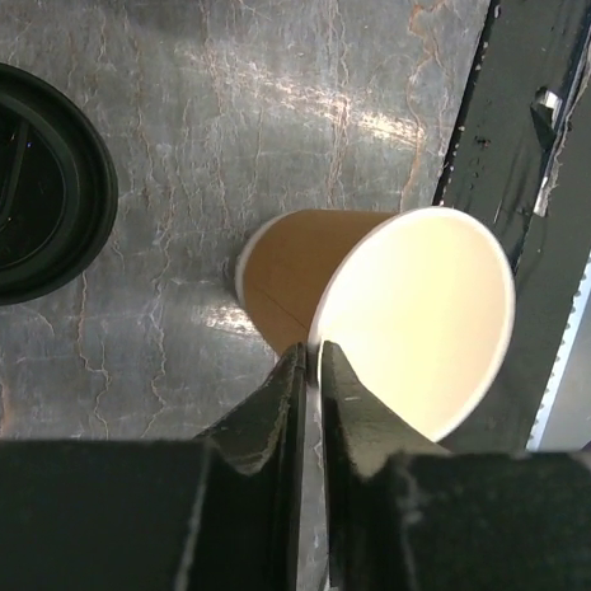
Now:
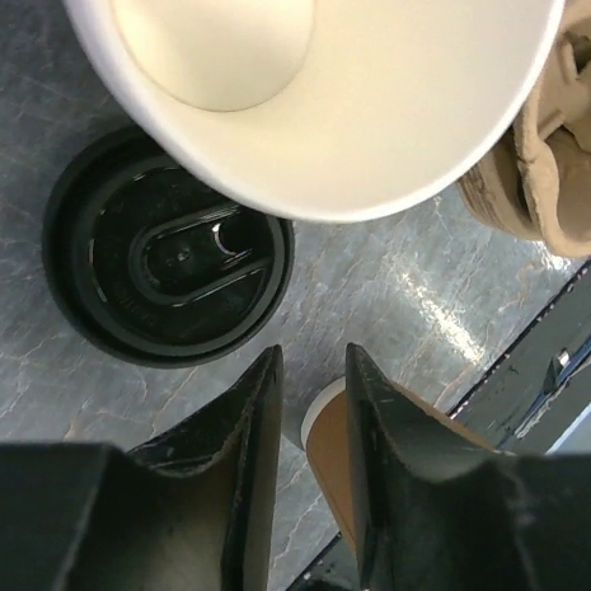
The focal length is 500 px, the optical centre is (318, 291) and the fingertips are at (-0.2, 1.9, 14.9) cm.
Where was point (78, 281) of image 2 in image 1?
out of view
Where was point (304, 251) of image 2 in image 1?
[117, 119]
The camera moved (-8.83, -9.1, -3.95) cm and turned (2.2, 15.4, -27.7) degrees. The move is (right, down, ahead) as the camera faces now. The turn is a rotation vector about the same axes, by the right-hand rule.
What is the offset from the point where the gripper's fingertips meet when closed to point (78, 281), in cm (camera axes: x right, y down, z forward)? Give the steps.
In image 1: out of view, so can't triangulate
Depth ≈ 16.6 cm
Right of the camera = (x - centre x) · depth / focal length = (78 - 318) · 16.6 / 500 = -8.0 cm
Down from the camera = (y - centre y) · depth / focal length = (281 - 291) · 16.6 / 500 = -0.3 cm
From the fingertips = (right, down, depth) - fingertips = (-8.0, -0.3, 16.6) - (-0.2, 1.9, 14.9) = (-7.8, -2.2, 1.7) cm
Between the fingers? no
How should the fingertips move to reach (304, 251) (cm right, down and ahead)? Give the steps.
In image 1: (117, 119)
Lens distortion: small
Corrected for the turn = (117, 119) rotated by (-2.2, -15.4, 27.7) degrees = (68, 3)
Disparity in y = 3 - 251 = -248 px
Pixels from centre = 3 - 291 = -288 px
Depth = (focal length · move down - pixels from centre · move ahead) / disparity = (500 · (-9.1) - (-288) · (-3.95)) / (-248) = (-4550 - 1137.6) / (-248) = -5687.6 / (-248) = 22.9 cm
Right of the camera = (x - centre x) · depth / focal length = (304 - 318) · 22.9 / 500 = -0.6 cm
Down from the camera = (y - centre y) · depth / focal length = (251 - 291) · 22.9 / 500 = -1.8 cm
From the fingertips = (right, down, depth) - fingertips = (-0.6, -1.8, 22.9) - (-0.2, 1.9, 14.9) = (-0.4, -3.7, 8.0) cm
Between the fingers? no
